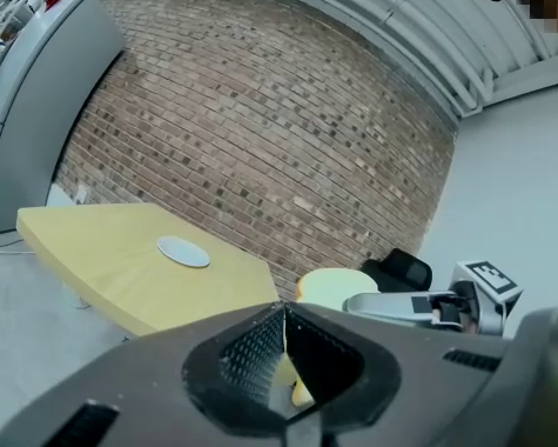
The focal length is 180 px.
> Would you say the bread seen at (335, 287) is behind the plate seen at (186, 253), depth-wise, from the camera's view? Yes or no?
No
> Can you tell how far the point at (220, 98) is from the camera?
91.1 centimeters
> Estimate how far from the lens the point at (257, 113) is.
95.0 centimeters
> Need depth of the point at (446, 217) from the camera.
110.0 centimeters
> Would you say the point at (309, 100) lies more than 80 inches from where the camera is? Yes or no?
No
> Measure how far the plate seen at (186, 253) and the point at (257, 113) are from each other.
88.9 centimeters
